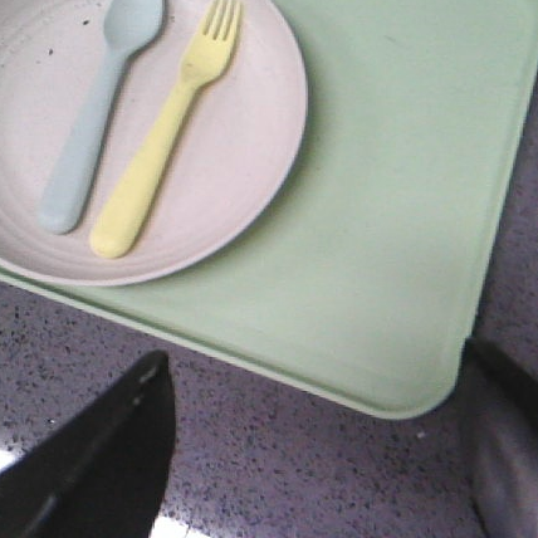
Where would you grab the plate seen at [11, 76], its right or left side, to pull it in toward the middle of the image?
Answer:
Right.
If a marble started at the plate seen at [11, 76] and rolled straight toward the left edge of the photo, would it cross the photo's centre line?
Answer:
No.
